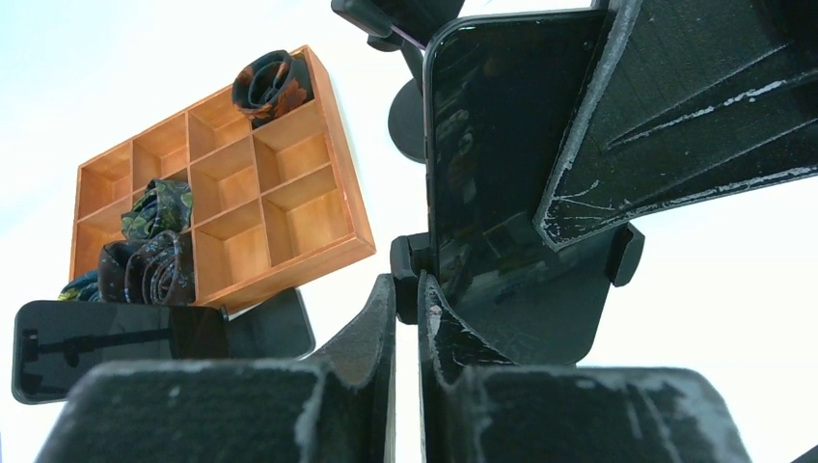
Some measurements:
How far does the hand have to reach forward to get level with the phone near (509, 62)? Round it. About 2 centimeters
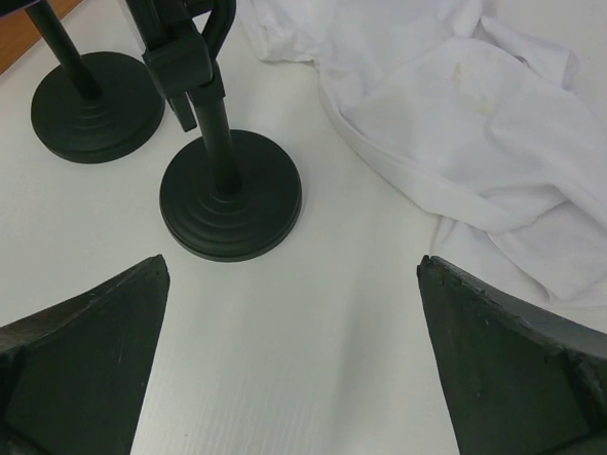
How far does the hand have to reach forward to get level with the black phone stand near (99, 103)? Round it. About 23 centimeters
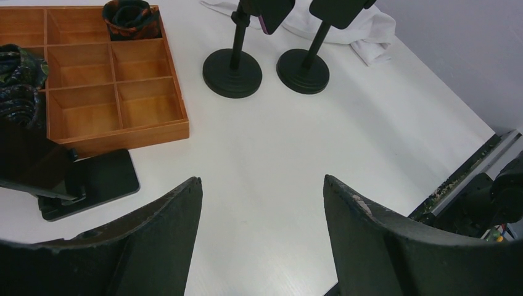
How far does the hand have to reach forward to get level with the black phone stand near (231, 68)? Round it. About 34 centimeters
